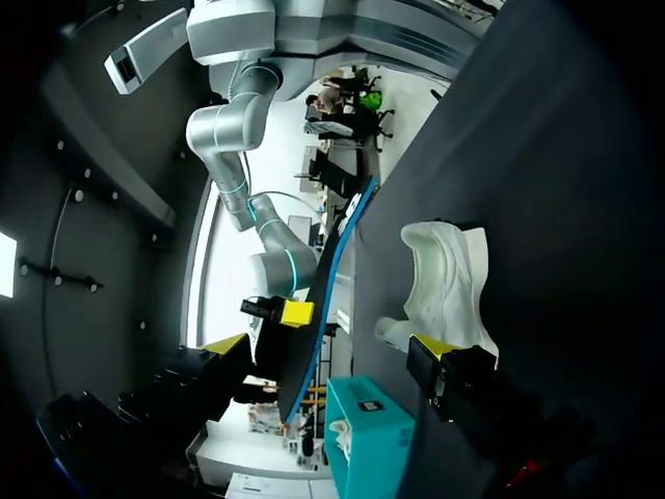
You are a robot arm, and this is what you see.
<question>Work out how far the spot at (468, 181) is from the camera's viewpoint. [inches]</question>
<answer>11.6 inches</answer>
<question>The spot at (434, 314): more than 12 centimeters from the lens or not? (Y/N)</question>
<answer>Y</answer>
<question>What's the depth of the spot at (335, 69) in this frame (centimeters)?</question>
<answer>51.6 centimeters</answer>
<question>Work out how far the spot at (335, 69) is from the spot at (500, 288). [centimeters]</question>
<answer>73.2 centimeters</answer>
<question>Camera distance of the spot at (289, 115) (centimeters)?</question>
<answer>382.8 centimeters</answer>
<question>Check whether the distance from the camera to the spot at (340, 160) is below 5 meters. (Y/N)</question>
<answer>Y</answer>
